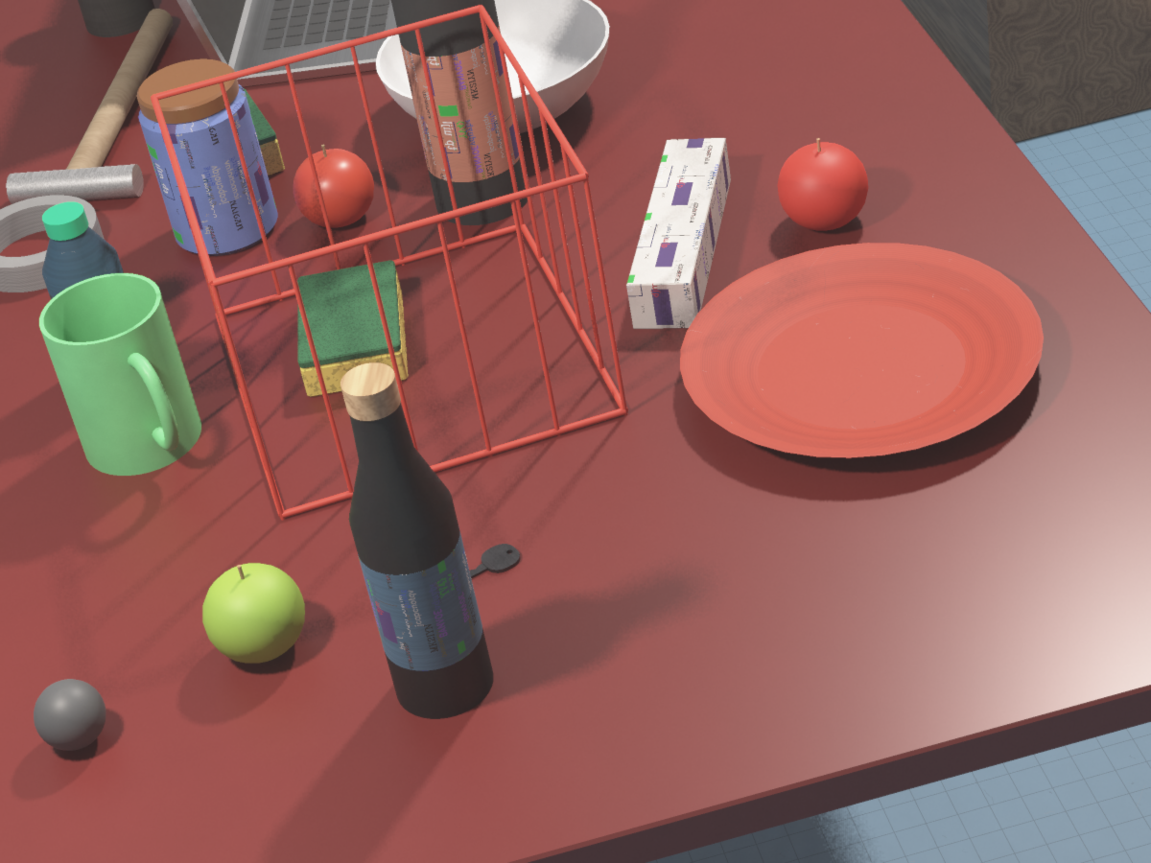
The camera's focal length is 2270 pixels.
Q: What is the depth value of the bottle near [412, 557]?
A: around 127 cm
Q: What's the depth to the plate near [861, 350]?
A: around 157 cm
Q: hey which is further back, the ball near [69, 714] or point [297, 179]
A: point [297, 179]
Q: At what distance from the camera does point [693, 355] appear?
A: around 157 cm
